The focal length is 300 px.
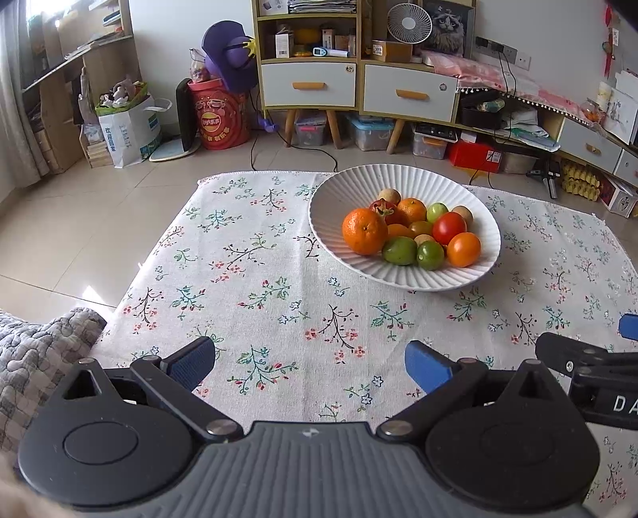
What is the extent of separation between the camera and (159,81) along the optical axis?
1.194m

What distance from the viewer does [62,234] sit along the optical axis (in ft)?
3.051

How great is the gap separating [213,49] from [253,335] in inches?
46.31

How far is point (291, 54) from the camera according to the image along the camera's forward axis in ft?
2.989

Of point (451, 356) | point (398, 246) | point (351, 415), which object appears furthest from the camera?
point (398, 246)

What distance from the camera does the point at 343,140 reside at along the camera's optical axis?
1207mm

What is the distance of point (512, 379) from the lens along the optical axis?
7.0 centimetres

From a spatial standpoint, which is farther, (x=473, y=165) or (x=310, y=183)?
(x=473, y=165)

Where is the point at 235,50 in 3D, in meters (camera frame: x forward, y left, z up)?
(0.910, 0.300, 0.887)

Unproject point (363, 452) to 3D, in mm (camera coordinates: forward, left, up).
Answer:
(52, -11, -36)

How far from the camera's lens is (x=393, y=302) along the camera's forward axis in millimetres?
273

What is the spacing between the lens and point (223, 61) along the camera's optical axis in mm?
933

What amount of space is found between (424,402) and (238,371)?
193 millimetres

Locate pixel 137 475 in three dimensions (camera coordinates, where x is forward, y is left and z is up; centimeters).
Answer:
(4.0, 3.3, -3.9)

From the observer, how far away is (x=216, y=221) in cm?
36.7

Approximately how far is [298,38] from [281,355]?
121.1cm

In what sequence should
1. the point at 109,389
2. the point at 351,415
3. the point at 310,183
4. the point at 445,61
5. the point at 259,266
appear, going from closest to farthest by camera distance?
the point at 109,389, the point at 351,415, the point at 259,266, the point at 310,183, the point at 445,61

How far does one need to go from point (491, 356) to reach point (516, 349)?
0.035 m

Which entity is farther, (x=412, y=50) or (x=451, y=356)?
(x=412, y=50)

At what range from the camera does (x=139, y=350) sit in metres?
0.243

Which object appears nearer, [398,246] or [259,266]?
[398,246]

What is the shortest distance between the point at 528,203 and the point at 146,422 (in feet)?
1.761

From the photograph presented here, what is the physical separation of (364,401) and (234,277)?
7.00 inches
